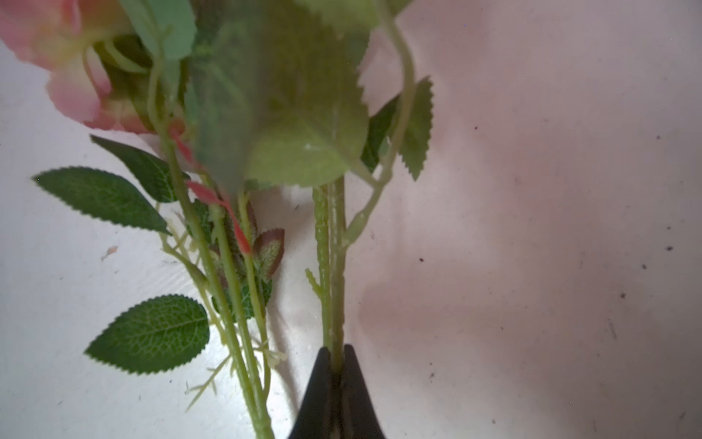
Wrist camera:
The distance separating the surface at (524,359) and the surface at (115,58) is roughly 217 millimeters.
In camera coordinates, the surface at (399,341) has a depth of 127 millimeters.
The surface at (617,307) lies at roughly 124 millimeters from the camera.
